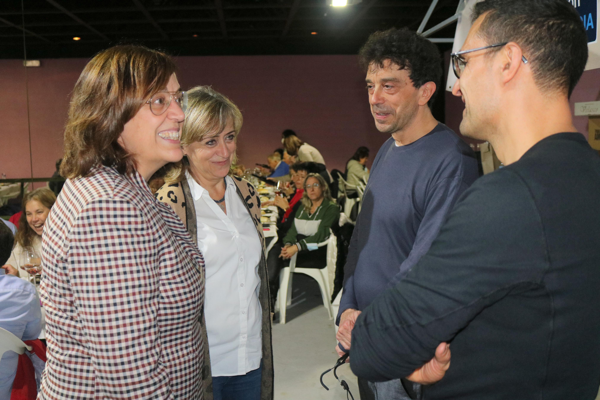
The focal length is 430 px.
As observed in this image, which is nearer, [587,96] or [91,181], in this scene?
[91,181]

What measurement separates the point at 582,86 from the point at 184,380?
629 centimetres

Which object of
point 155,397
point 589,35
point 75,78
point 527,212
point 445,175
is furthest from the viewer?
point 75,78

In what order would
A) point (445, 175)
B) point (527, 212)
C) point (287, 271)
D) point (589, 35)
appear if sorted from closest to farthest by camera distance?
point (527, 212)
point (445, 175)
point (589, 35)
point (287, 271)

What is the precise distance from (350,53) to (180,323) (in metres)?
10.8

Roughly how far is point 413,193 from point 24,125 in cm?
1090

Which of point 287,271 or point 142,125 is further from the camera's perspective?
point 287,271

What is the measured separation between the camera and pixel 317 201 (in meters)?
4.51

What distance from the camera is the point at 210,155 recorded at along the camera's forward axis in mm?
1663

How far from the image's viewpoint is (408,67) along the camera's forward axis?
1.70 meters

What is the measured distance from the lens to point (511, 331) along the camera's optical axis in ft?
2.39

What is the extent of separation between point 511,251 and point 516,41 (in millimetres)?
425

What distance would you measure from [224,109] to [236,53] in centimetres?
963

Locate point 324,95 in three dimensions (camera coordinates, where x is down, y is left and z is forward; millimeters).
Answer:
(-2688, -633, 11086)

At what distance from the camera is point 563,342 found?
0.72 metres

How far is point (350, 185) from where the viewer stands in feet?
24.7

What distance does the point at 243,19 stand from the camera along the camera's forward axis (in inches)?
328

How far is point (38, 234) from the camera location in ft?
9.85

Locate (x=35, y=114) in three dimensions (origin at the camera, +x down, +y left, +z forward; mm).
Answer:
(-2019, 6228, 10156)

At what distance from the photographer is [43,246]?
37.9 inches

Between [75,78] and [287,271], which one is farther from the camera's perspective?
[75,78]

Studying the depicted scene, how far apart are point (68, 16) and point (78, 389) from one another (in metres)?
9.06

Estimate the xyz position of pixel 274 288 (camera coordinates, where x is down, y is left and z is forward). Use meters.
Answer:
(0.85, 0.25, 4.19)
